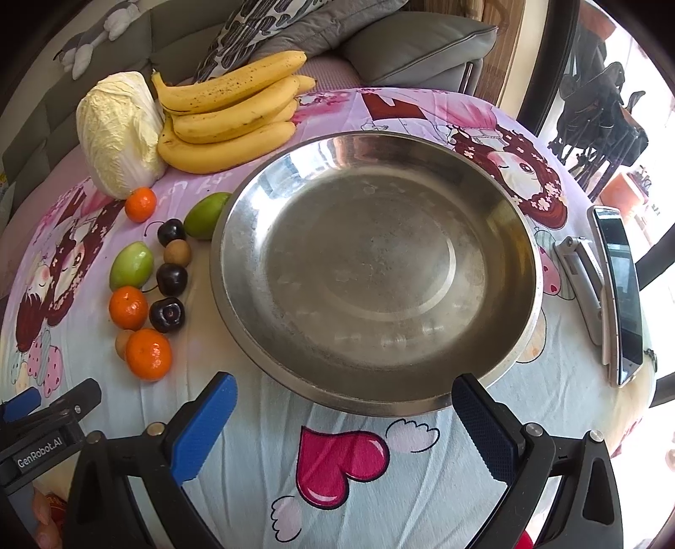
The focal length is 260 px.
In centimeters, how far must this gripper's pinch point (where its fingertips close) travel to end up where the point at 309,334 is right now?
4.5

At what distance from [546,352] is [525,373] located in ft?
0.10

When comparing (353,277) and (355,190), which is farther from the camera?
(355,190)

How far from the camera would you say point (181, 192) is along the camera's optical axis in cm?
23.6

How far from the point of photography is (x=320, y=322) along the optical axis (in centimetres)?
17.0

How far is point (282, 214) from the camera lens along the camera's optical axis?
8.19 inches

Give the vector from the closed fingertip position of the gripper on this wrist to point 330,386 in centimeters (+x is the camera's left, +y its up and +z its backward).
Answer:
(0.7, -0.8, 0.3)

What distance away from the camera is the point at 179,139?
0.22 m

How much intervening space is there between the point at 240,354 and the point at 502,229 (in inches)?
8.80

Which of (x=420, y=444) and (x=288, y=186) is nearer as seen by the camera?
(x=420, y=444)

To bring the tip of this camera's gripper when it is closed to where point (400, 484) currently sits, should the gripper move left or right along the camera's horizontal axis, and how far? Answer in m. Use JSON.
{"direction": "right", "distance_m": 0.032}

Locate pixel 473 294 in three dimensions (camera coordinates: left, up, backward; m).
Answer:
(-0.097, 0.002, -0.174)

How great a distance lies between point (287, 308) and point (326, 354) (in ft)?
0.14

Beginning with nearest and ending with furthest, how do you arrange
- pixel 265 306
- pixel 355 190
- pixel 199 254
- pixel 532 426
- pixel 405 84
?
pixel 532 426, pixel 265 306, pixel 199 254, pixel 355 190, pixel 405 84

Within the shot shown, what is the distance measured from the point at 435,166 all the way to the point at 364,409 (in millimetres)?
216

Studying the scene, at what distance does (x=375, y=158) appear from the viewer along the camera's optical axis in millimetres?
224

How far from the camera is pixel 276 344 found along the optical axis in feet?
0.48

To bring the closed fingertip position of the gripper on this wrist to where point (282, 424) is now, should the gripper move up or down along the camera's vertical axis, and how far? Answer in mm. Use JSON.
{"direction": "down", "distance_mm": 38}

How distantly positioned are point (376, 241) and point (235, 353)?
0.434ft

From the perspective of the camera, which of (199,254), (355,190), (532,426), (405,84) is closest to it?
(532,426)

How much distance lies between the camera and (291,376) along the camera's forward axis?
123 millimetres

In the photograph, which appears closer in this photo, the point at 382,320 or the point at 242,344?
the point at 242,344

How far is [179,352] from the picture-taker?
15.9 centimetres

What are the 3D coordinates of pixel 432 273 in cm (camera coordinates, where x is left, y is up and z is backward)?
(-6.7, 1.8, -18.4)

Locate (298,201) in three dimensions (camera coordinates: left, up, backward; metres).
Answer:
(0.038, 0.085, -0.215)

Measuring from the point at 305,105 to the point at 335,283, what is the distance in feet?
1.07

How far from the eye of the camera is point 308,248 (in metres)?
0.20
